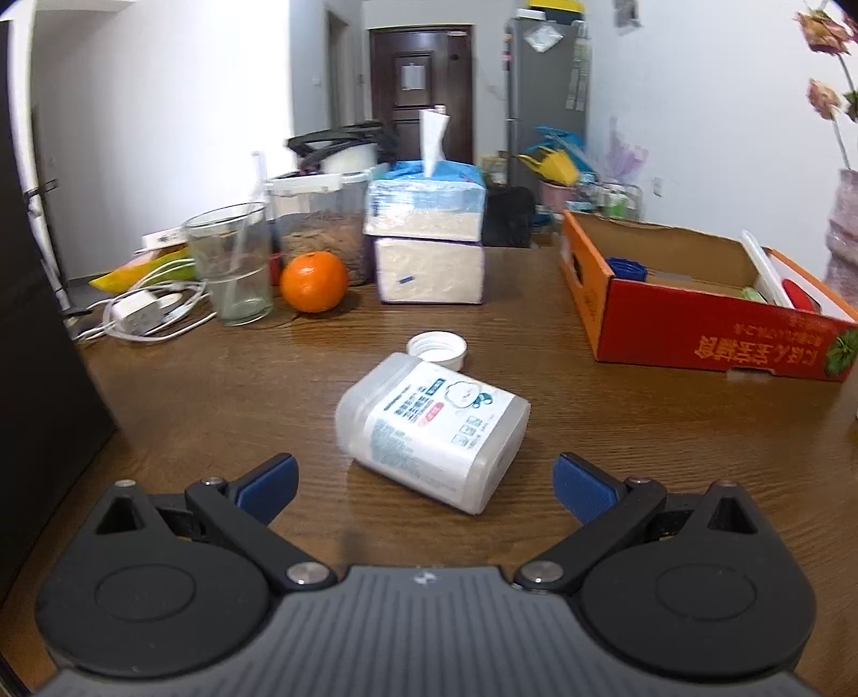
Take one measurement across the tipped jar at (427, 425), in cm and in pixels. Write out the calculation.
Actual size: about 6.5 cm
Endpoints: (403, 484), (452, 370)
Size in the image = sqrt((452 - 403)^2 + (484 - 370)^2) = 124 px
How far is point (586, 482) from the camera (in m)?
0.111
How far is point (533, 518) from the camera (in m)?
0.182
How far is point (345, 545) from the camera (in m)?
0.172
